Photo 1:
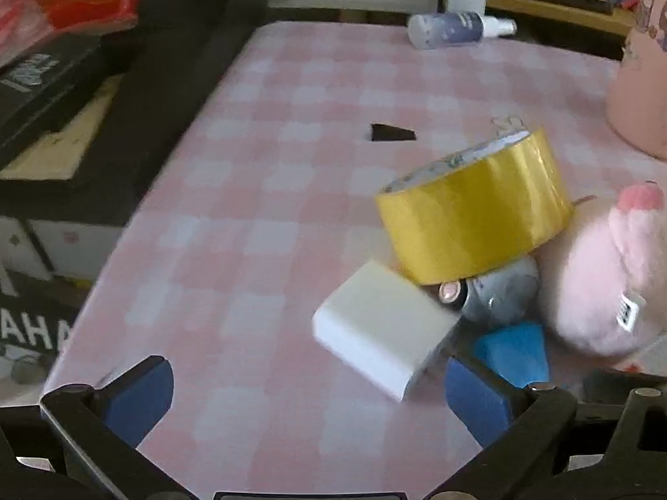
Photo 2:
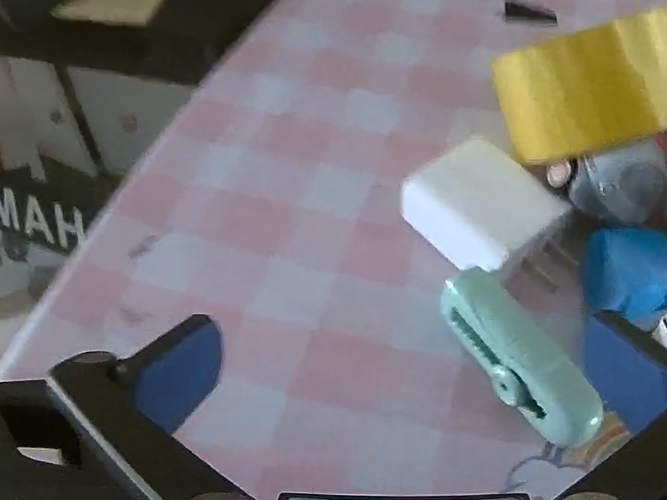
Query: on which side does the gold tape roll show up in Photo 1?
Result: right
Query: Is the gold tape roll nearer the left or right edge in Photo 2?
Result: right
